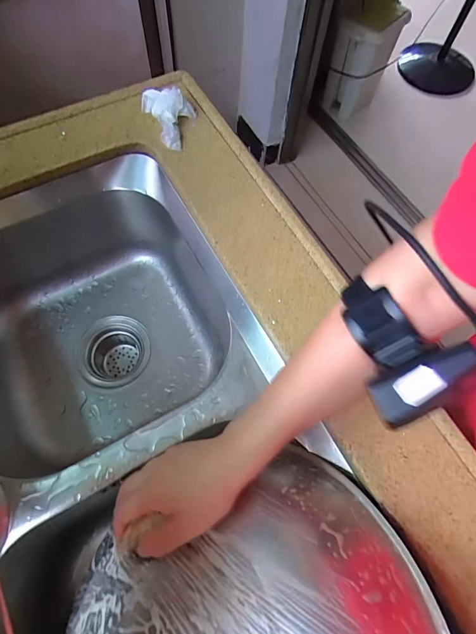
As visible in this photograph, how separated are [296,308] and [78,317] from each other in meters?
0.36

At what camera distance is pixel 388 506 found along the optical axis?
0.31 metres

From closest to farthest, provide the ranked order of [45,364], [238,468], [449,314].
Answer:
[449,314] < [238,468] < [45,364]

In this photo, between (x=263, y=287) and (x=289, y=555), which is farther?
(x=263, y=287)

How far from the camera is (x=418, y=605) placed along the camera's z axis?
252 mm

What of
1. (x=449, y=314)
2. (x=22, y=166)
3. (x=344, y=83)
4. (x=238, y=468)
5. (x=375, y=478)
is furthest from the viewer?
(x=344, y=83)

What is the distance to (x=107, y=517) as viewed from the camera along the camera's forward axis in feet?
1.50

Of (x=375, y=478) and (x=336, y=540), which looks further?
(x=375, y=478)

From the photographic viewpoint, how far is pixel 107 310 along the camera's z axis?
0.57 metres

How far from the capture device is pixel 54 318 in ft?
1.81

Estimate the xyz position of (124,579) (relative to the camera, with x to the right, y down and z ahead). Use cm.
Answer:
(-9.9, 22.9, 31.6)

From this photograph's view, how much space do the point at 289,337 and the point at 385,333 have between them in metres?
0.13

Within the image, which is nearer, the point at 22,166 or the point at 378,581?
the point at 378,581

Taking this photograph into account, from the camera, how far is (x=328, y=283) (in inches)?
15.27

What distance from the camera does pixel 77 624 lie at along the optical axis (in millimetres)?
332

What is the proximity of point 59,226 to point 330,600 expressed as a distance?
0.50m

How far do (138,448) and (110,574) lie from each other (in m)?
0.11

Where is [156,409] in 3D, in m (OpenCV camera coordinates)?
(-0.114, 0.130, 0.511)

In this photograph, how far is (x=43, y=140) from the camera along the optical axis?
440 millimetres

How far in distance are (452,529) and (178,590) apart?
0.23 meters

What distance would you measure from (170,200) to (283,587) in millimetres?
397

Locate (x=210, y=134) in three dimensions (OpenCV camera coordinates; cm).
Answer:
(-3.5, -23.1, 46.0)

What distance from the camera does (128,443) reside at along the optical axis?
35.6 centimetres
